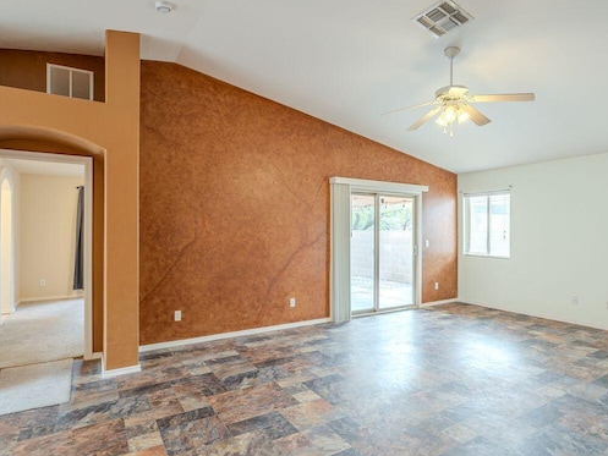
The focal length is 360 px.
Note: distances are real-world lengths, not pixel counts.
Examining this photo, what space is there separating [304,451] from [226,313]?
267 centimetres

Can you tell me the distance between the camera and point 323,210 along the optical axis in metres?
5.60

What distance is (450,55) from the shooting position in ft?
11.0

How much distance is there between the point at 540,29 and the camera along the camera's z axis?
9.45 feet

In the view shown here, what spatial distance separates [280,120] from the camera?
523 centimetres

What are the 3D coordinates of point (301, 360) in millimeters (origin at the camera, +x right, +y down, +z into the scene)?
(-25, 1486, 3994)

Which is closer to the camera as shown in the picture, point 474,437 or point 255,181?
point 474,437

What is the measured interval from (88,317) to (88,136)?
2001 mm

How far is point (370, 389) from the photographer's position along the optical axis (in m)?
3.26

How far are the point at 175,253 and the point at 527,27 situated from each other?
4247mm

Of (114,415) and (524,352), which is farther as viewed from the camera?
(524,352)

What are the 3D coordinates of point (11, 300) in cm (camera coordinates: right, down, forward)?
(-420, 104, 521)

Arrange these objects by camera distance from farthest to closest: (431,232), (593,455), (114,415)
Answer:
1. (431,232)
2. (114,415)
3. (593,455)

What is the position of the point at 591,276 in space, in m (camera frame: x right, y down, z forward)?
(4.34, 0.74, 5.27)

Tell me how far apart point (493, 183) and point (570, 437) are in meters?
4.96

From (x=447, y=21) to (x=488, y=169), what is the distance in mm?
4406

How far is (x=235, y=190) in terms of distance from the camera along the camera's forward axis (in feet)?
16.0

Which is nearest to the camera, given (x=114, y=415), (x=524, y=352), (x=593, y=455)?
(x=593, y=455)

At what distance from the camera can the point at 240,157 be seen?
491 centimetres

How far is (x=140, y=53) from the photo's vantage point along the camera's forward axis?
3875 millimetres

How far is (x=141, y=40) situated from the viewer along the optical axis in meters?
3.85

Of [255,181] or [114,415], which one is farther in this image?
[255,181]

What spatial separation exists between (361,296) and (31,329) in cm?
474
